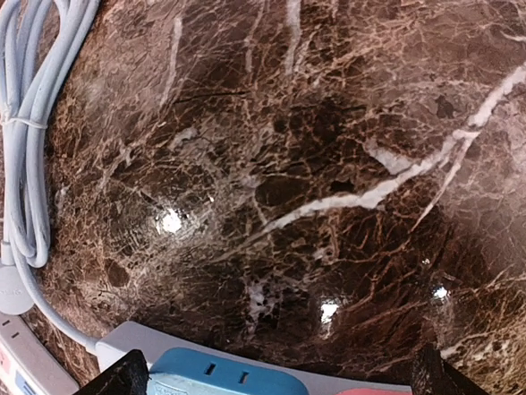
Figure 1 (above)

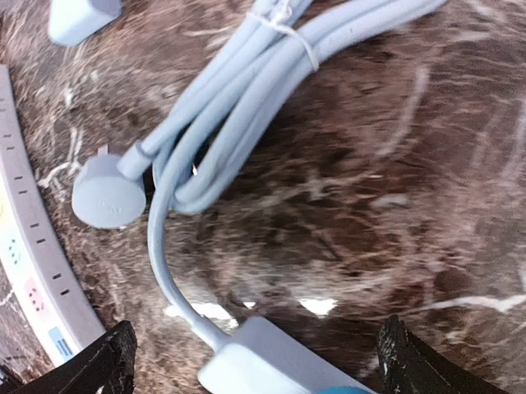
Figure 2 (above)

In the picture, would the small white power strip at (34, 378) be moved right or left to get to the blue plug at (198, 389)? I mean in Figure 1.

Right.

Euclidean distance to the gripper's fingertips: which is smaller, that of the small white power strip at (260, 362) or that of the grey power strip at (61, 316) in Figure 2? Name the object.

The small white power strip.

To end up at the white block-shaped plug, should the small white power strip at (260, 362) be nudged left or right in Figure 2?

Left.

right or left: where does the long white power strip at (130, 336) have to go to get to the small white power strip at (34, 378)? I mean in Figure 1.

Left.

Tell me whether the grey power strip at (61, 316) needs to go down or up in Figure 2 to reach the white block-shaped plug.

Up.

